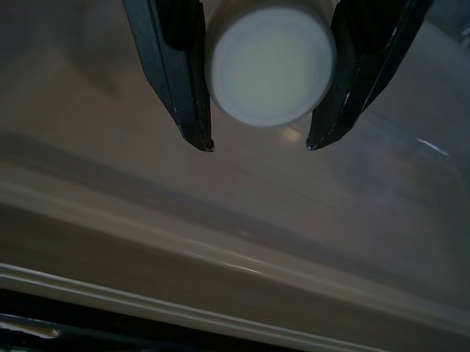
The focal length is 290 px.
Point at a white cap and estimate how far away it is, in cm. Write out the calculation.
Pixel: (271, 61)
Edges: (205, 63), (335, 63)
Size in pixels = 335 - 205 = 130 px
Real size ≈ 3.3 cm
Depth = focal length · real size / size in pixels = 290 · 3.3 / 130 = 7.4 cm
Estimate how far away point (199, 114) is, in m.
0.08
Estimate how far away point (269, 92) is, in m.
0.08
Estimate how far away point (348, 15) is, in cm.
6.9
